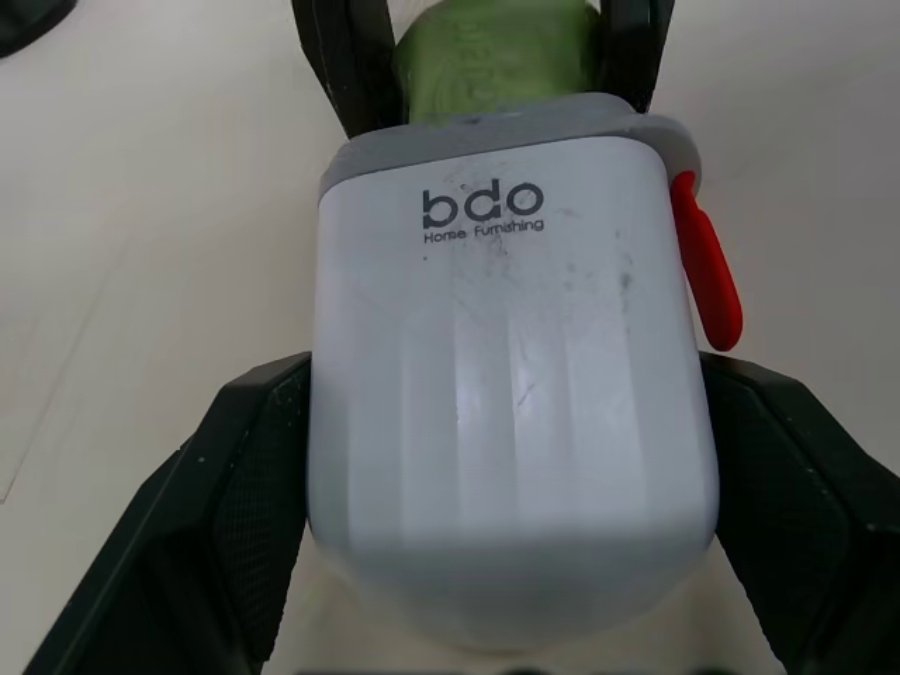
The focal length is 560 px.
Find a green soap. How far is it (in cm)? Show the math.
Pixel: (473, 56)
Edge pixels: (397, 61), (594, 61)
Apparent size = 594 − 397 = 197 px
Real size ≈ 4.1 cm
Distance = focal length × real size ÷ apparent size = 560 × 4.1 ÷ 197 = 11.7 cm
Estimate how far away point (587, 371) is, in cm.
7.3
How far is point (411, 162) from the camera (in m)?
0.09
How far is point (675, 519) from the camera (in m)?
0.07
